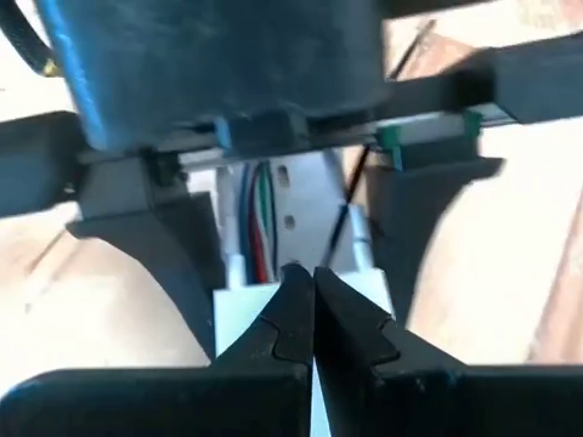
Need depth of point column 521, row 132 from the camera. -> It's about 21.4 centimetres away.
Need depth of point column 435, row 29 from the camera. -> It's about 24.9 centimetres away.
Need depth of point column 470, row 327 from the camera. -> It's about 16.5 centimetres away.
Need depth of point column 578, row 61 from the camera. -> It's about 10.0 centimetres away.
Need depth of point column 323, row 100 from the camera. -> It's about 6.2 centimetres away.
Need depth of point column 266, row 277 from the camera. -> It's about 12.2 centimetres away.
